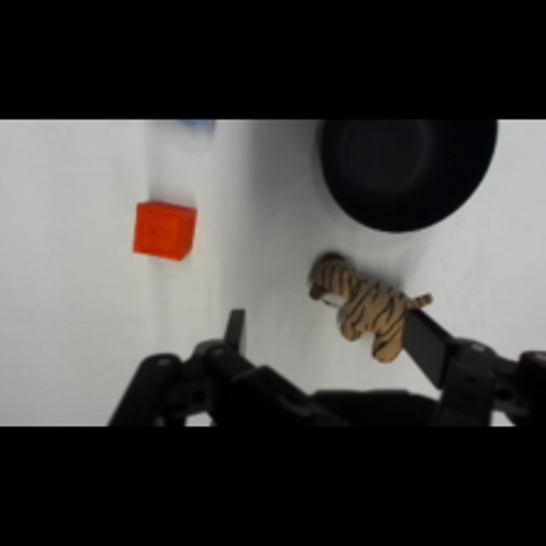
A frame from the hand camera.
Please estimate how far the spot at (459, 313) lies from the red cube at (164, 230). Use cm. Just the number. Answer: 40.6
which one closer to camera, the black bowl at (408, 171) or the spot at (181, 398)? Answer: spot at (181, 398)
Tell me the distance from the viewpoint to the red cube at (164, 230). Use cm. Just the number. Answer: 32.7
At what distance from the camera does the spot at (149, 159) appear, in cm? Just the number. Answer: 35.3
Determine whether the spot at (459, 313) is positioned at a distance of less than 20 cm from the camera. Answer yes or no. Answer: No
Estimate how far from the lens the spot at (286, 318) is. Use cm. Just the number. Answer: 41.5
